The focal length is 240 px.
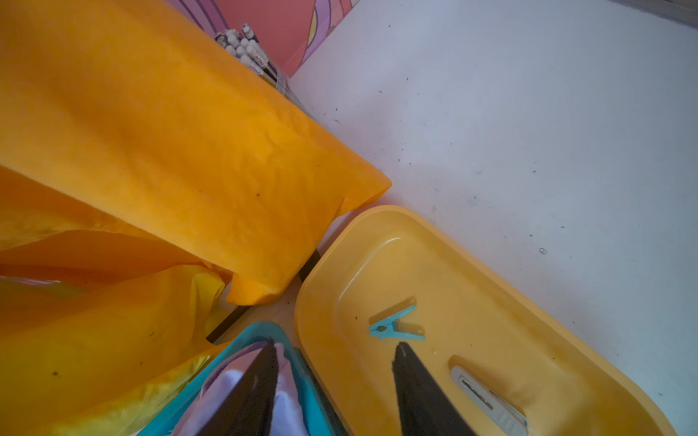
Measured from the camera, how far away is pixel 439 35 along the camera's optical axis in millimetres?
337

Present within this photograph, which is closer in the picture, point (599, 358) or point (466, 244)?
point (599, 358)

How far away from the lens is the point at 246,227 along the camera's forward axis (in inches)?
6.55

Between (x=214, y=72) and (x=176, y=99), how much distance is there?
20 mm

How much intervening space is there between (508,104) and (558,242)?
0.482ft

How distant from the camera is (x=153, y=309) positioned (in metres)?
0.281

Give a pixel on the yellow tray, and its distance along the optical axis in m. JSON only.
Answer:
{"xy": [509, 340], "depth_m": 0.212}

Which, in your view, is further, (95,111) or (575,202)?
(575,202)

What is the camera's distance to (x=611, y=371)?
0.148 metres

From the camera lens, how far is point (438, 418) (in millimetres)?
61

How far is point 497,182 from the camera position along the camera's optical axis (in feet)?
0.834

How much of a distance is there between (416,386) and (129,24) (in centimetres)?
14.9

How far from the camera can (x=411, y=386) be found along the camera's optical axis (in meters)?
0.077

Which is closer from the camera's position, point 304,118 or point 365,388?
point 304,118

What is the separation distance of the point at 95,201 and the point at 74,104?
0.128 feet

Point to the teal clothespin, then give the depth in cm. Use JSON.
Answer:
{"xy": [395, 326], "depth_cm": 26.0}

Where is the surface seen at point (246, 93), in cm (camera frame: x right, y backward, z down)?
(-4.6, -12.4, -5.9)

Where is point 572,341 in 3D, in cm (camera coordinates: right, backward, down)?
(15.4, -15.9, 7.6)

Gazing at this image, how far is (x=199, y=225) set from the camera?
142mm
